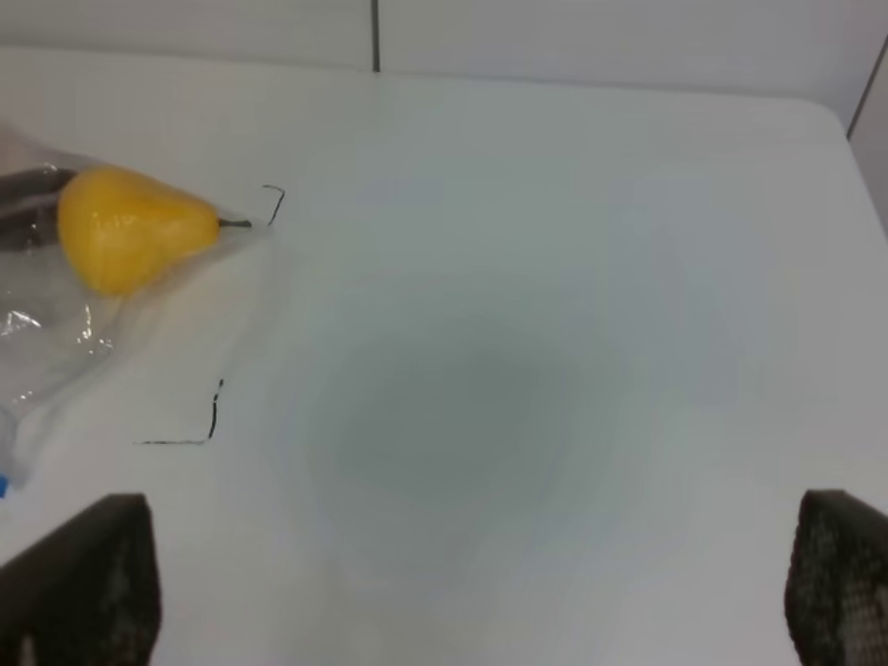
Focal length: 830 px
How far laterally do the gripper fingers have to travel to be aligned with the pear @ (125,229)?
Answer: 18.9 centimeters to the left
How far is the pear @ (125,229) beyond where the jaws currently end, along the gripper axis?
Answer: ~38.4 centimeters
